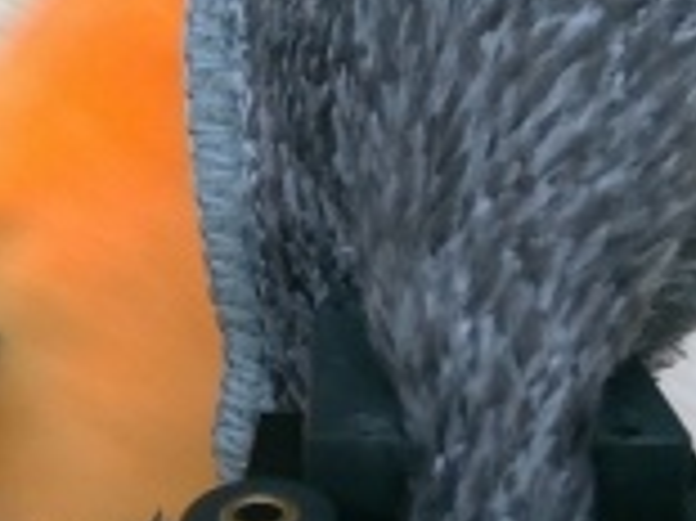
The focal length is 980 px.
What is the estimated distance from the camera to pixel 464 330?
8.0 cm

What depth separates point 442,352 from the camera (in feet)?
0.27

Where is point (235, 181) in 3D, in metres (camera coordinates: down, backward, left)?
(-0.008, -0.103, 0.012)

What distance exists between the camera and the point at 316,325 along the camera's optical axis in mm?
94

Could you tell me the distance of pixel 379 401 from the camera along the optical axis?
0.274 feet

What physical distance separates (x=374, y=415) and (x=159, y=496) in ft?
0.35

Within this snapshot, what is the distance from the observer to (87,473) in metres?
0.18

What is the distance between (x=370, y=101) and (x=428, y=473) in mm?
34

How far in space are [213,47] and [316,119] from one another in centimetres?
1.4

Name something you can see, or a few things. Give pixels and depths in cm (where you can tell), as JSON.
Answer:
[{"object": "grey cloth", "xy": [523, 47], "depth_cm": 8.0}, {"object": "orange cloth", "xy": [74, 249]}]

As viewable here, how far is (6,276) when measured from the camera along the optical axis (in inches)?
7.53

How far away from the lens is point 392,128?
8.7cm

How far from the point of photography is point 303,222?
0.324 ft

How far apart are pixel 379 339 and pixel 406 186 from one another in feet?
0.04

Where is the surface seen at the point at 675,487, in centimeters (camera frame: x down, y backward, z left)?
(1.8, -7.8, -2.7)
